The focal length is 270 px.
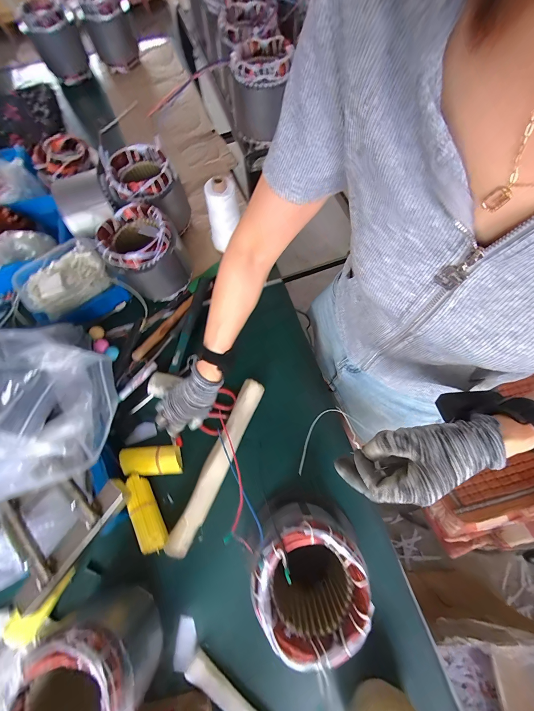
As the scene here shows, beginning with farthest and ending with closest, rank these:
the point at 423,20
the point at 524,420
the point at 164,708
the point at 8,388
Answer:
the point at 164,708, the point at 8,388, the point at 524,420, the point at 423,20

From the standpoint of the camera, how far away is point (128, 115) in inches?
36.59

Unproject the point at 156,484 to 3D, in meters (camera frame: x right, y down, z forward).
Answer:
(-0.212, 0.248, 0.521)

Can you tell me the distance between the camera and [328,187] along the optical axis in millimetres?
281

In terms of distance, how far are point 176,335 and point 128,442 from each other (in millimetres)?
250

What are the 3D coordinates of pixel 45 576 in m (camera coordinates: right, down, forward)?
(-0.318, 0.319, 0.389)

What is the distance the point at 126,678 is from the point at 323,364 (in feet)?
2.05

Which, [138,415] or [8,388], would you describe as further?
[138,415]

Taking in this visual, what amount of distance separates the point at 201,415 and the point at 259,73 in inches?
29.29

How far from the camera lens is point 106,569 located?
480mm

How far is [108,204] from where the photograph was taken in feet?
1.94

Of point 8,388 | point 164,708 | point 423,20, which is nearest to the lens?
point 423,20

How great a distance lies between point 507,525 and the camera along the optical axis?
660 millimetres

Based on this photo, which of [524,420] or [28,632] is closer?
[524,420]

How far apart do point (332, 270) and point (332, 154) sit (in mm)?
1132

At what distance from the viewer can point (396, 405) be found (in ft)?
1.67

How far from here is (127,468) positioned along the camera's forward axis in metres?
0.51

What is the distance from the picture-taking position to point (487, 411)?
28.9cm

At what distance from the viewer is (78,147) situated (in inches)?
25.07

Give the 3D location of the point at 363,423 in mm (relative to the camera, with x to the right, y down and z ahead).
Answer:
(203, 143, 567)

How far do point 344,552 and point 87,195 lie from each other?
77.5 centimetres

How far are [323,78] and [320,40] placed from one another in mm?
19

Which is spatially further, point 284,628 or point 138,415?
point 138,415
